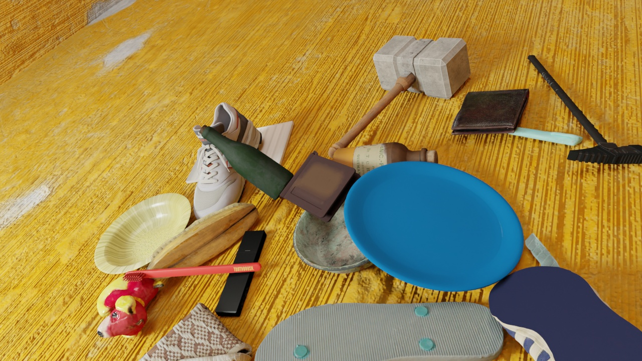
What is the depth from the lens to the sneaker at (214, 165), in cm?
84.0
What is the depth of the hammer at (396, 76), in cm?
83.1
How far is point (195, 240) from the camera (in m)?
0.72
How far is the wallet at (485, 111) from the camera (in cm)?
74.4
